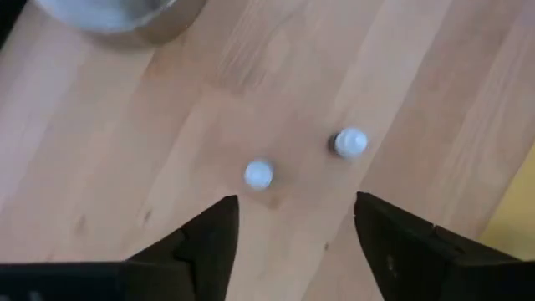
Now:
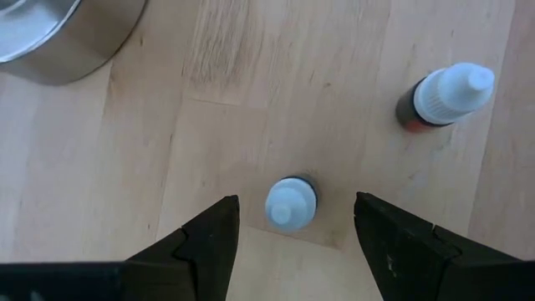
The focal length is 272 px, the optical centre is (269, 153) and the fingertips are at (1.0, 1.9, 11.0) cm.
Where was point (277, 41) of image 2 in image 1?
[274, 77]
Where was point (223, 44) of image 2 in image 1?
[240, 66]
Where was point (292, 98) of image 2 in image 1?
[274, 114]
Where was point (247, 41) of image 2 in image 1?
[255, 70]
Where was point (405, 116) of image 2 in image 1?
[331, 146]
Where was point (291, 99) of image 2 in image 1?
[273, 114]
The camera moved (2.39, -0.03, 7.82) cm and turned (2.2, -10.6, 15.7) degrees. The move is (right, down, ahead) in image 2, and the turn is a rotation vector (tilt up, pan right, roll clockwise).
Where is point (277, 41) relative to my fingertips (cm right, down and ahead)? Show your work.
Same point in image 1: (274, 77)
Lens distortion: small
Corrected for the turn = (274, 77) rotated by (-2.2, 10.6, -15.7) degrees = (304, 82)
Shift in y = 82 - 41 = 41 px
Pixels from centre = 82 - 153 = -71 px
Depth = (focal length · move down - pixels from centre · move ahead) / shift = (272 · (-0.03) - (-71) · 7.82) / 41 = (-8.16 - (-555.22)) / 41 = 547.06 / 41 = 13.3 cm
Right of the camera = (x - centre x) · depth / focal length = (277 - 269) · 13.3 / 272 = 0.4 cm
Down from the camera = (y - centre y) · depth / focal length = (41 - 153) · 13.3 / 272 = -5.5 cm
From the fingertips = (right, down, depth) - fingertips = (0.4, -5.5, 13.3) - (1.0, 1.9, 11.0) = (-0.6, -7.4, 2.3) cm
If I closed now, would that point be between the fingertips? no
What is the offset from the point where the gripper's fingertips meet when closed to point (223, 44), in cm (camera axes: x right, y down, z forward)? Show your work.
Same point in image 1: (240, 66)
Lens distortion: small
Corrected for the turn = (240, 66) rotated by (-2.2, 10.6, -15.7) degrees = (269, 82)
Shift in x = 269 - 223 = 46 px
Pixels from centre = 269 - 269 = 0 px
Depth = (focal length · move right - pixels from centre · move ahead) / shift = (272 · 2.39 - 0 · 7.82) / 46 = (650.08 - 0) / 46 = 650.08 / 46 = 14.1 cm
Right of the camera = (x - centre x) · depth / focal length = (223 - 269) · 14.1 / 272 = -2.4 cm
Down from the camera = (y - centre y) · depth / focal length = (44 - 153) · 14.1 / 272 = -5.7 cm
From the fingertips = (right, down, depth) - fingertips = (-2.4, -5.7, 14.1) - (1.0, 1.9, 11.0) = (-3.4, -7.6, 3.1) cm
If I closed now, would that point be between the fingertips? no
